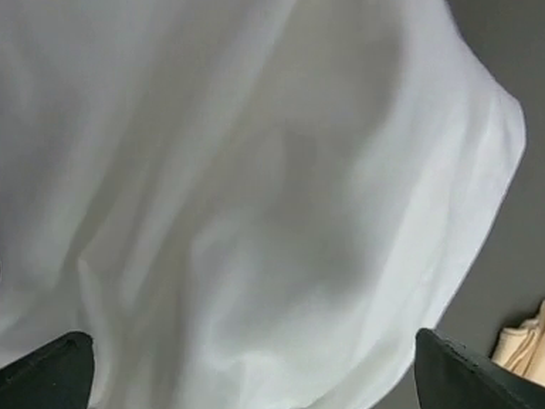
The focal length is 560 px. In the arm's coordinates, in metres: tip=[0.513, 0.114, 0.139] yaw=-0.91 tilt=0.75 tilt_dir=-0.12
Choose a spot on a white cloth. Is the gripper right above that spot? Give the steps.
White cloth: at (240, 186)
Where the gripper would land: (198, 305)
Error right in the image: about 0.022 m
Error up in the image: about 0.033 m
Image right, in the arm's axes = (cos(yaw), sin(yaw)) = (cos(-0.91), sin(-0.91)) = (0.614, -0.790)
Image up, in the arm's axes = (-sin(yaw), cos(yaw)) = (0.790, 0.614)
Move = error right * image right + error up * image up = 0.022 * (0.614, -0.790) + 0.033 * (0.790, 0.614) = (0.040, 0.003) m
New position = tip + move = (0.513, 0.114) + (0.040, 0.003) = (0.553, 0.117) m
Length of the move = sqrt(0.040^2 + 0.003^2) = 0.040 m
Lined up (within 0.02 m)? 0.040 >= 0.02, so no
